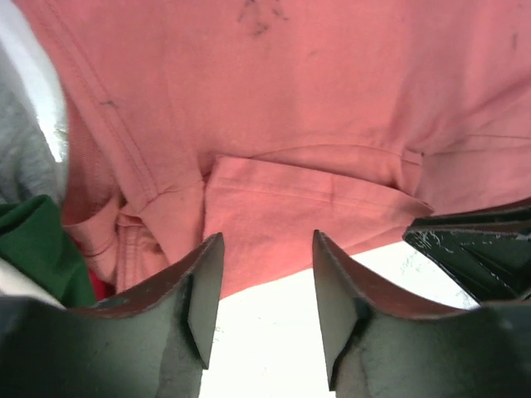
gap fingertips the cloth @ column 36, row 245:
98 mm.
